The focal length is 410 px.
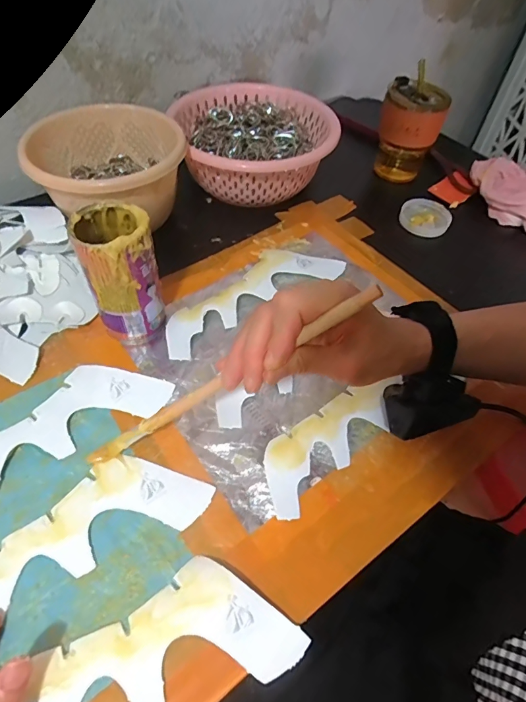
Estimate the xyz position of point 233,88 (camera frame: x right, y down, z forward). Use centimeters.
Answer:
(-4.1, -36.5, 57.0)

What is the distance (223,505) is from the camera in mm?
320

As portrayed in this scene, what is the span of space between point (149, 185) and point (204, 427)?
0.263m

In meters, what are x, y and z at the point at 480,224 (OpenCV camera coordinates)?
(0.285, -0.165, 0.534)

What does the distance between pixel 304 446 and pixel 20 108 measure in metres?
0.501

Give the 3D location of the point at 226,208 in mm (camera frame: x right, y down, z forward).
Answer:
(-50, -194, 559)

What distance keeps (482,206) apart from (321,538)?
18.09 inches

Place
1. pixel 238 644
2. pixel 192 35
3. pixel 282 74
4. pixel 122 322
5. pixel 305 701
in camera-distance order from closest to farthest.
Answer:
1. pixel 238 644
2. pixel 122 322
3. pixel 305 701
4. pixel 192 35
5. pixel 282 74

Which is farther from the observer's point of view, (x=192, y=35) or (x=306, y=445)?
(x=192, y=35)

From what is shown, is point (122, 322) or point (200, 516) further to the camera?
point (122, 322)

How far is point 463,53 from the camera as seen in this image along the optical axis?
665mm

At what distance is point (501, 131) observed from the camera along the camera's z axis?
0.714 meters

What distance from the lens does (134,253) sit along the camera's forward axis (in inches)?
13.20

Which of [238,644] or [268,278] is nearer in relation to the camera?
[238,644]

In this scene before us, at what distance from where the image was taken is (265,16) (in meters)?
0.546

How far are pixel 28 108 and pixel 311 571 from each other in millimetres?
574

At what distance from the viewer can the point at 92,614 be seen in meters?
0.274

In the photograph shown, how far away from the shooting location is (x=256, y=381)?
0.259m

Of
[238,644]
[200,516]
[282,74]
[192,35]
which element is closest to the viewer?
[238,644]

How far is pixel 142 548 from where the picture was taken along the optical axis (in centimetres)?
30.1

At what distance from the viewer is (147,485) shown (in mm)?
325

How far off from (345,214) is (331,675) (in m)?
0.536

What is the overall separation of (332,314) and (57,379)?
275mm
